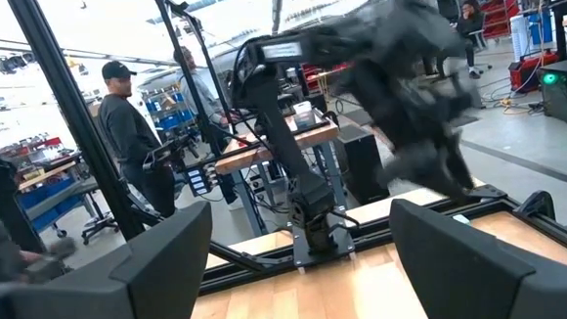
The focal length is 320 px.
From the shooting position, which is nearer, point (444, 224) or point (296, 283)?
point (444, 224)

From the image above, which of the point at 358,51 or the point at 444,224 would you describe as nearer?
the point at 444,224

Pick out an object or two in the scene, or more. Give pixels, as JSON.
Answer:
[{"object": "cap", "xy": [116, 70]}]

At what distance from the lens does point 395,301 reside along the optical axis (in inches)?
19.68

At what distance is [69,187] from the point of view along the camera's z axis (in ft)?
11.786

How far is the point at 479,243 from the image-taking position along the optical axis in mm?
74

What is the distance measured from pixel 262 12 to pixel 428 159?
16.687ft

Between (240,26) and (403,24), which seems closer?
(403,24)

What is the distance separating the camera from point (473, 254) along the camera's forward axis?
2.76 inches

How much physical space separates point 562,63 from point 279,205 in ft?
9.621

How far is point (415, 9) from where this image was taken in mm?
348

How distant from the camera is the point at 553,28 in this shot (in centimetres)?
336.1

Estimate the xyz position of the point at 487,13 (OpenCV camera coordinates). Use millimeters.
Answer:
(3139, -2252, 4903)

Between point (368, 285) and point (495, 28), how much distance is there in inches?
233.98

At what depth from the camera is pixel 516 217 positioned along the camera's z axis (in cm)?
58.8

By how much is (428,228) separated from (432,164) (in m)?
0.304

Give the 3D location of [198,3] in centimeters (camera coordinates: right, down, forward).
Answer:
(-126.9, -233.5, 469.0)

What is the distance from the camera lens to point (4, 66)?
3925mm
